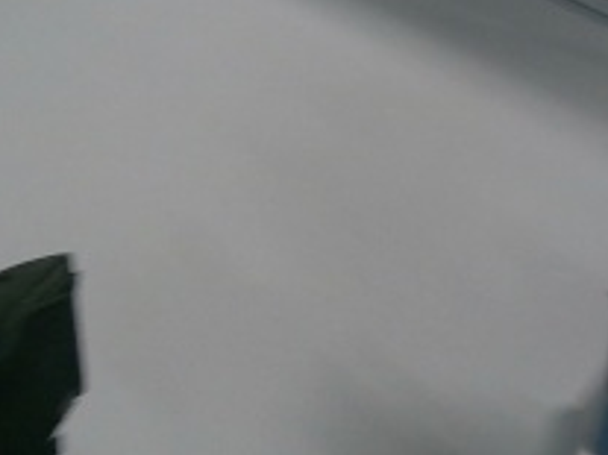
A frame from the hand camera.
How far apart, point to point, are pixel (301, 388) and pixel (306, 30) in inches? Answer: Around 5 in
Give me the range from the camera to pixel (550, 453). [inches] Answer: Around 6 in
Say how far pixel (471, 394) is from pixel (60, 280). [inches] Answer: Around 4 in
Hey, which is nearer the camera, pixel (471, 394) or pixel (60, 280)? Answer: Pixel (60, 280)
Which is at less depth: pixel (306, 30) or pixel (480, 312)? Answer: Pixel (480, 312)
What is the distance between the camera and pixel (301, 388) in inches? Answer: Around 6 in
